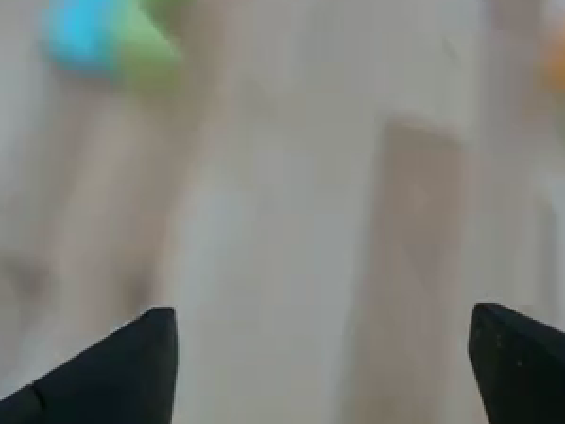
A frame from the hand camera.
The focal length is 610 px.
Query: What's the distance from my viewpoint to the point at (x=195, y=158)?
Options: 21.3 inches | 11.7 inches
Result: 11.7 inches
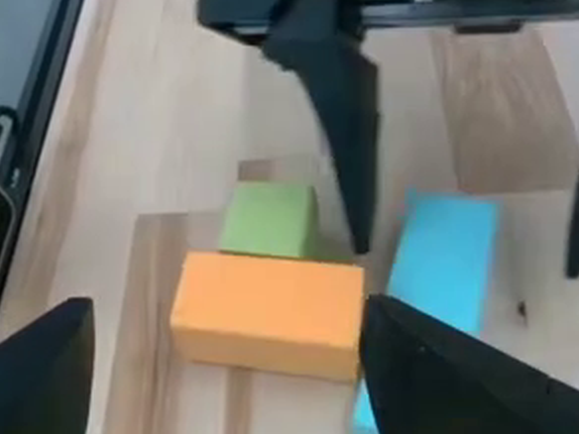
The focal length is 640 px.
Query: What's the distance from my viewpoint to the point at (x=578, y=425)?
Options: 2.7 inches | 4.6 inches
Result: 2.7 inches
